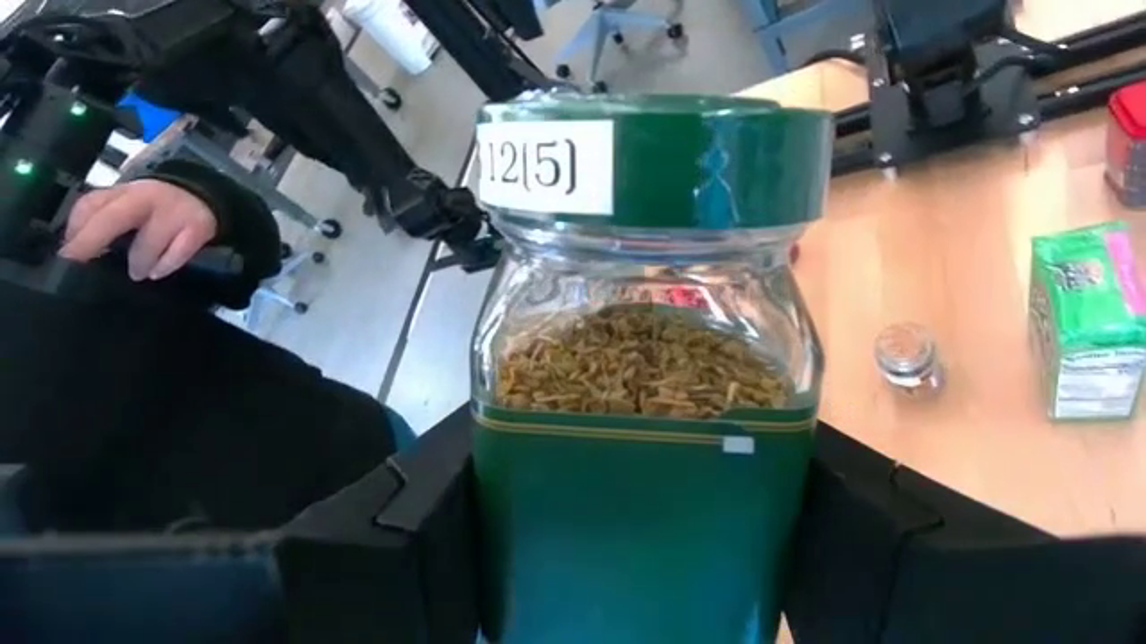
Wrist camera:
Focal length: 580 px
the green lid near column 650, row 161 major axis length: 40 millimetres.
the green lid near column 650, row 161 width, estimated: 13 millimetres.
